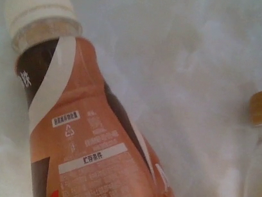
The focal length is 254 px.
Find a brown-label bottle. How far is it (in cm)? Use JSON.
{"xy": [102, 185], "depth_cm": 8.7}
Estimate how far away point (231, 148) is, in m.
0.155
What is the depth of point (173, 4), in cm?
15.0
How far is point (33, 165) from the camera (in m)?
0.100
